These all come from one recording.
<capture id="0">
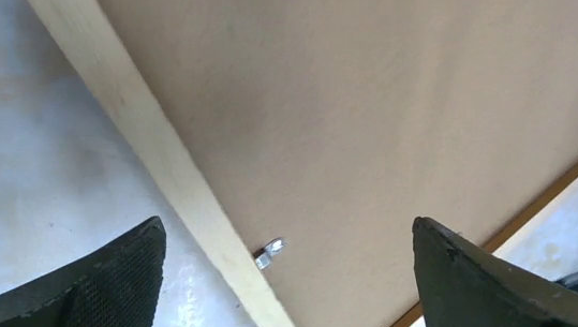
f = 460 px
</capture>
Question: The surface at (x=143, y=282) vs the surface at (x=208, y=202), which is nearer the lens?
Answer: the surface at (x=143, y=282)

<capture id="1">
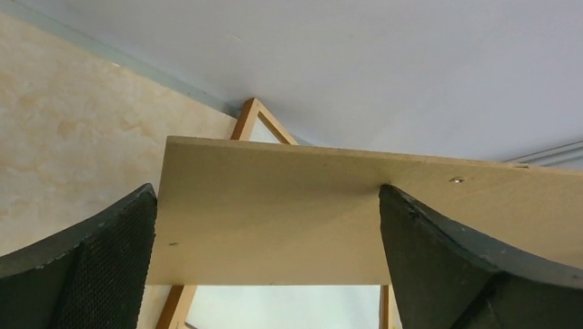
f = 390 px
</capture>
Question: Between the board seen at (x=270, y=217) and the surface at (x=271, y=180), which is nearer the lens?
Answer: the surface at (x=271, y=180)

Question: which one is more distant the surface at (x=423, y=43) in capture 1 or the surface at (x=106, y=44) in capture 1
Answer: the surface at (x=423, y=43) in capture 1

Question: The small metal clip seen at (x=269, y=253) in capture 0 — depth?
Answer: 22.4 centimetres

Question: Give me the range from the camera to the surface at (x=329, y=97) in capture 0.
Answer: 20.4 centimetres

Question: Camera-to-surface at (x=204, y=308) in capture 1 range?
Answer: 40.9 centimetres

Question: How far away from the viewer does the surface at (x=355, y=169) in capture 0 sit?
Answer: 23.2 centimetres

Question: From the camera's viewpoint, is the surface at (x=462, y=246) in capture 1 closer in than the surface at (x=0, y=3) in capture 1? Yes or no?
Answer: yes

